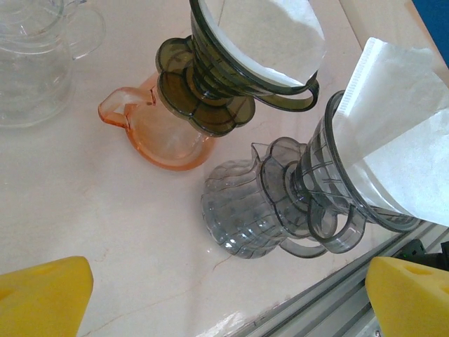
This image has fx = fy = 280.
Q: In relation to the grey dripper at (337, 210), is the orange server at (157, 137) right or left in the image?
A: left
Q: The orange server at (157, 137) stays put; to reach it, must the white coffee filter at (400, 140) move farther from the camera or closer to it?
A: farther
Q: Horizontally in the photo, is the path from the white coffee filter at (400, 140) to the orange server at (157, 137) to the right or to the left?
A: left
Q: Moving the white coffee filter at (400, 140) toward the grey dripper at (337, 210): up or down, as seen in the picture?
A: down
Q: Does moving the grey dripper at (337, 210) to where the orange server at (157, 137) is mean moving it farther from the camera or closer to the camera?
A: farther
